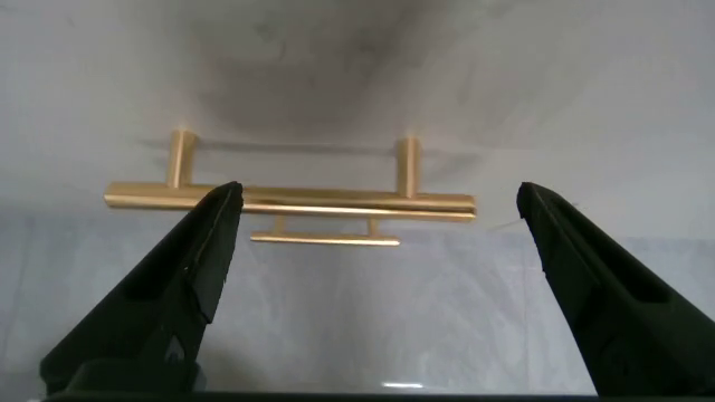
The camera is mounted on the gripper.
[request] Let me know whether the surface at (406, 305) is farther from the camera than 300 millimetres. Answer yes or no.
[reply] Yes
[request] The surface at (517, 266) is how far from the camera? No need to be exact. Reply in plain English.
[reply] I'd estimate 524 millimetres.
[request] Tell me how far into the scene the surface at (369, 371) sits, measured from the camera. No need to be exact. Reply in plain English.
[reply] About 528 millimetres from the camera.
